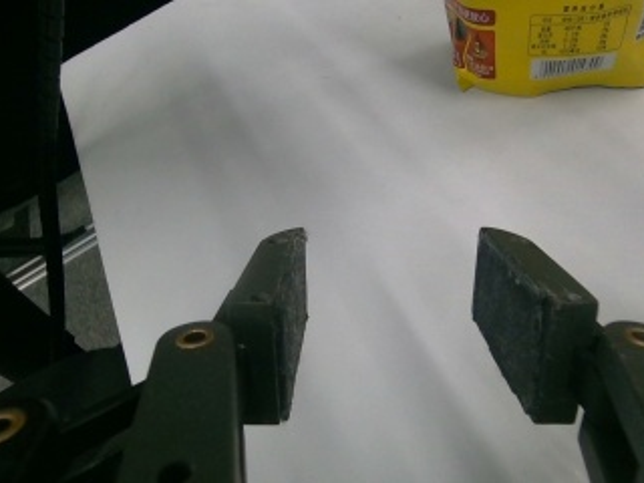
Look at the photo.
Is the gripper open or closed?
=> The gripper is open.
Roughly how far is the surface at 407,184 from the pouch located at 566,39 in the actual scene (cm)?
=> 9.0 cm
please estimate depth for the surface at 407,184
Measure in cm.
=> 20.6 cm
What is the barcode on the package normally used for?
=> It is scanned to identify the product, such as at a checkout.
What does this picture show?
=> Two dark gripper jaws reach over a white surface, with part of a printed yellow package at the top right.
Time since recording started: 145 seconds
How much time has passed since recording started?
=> 145 seconds
Work out how far the pouch located at 566,39 is from the camera's viewpoint. Measure in cm.
=> 17.3 cm
